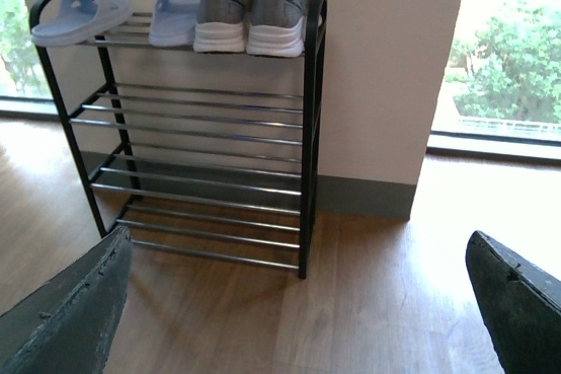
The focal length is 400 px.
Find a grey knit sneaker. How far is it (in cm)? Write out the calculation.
Pixel: (276, 31)
Edges: (254, 6), (306, 11)
Size in the image = √((306 - 254)² + (11 - 6)²) = 52 px
Real size ≈ 8.0 cm
Depth = focal length × real size / size in the image = 400 × 8.0 / 52 = 61.5 cm
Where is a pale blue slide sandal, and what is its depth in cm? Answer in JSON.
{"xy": [89, 13], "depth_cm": 68.4}
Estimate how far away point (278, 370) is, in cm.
73.9
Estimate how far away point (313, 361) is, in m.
0.749
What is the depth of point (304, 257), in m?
0.861
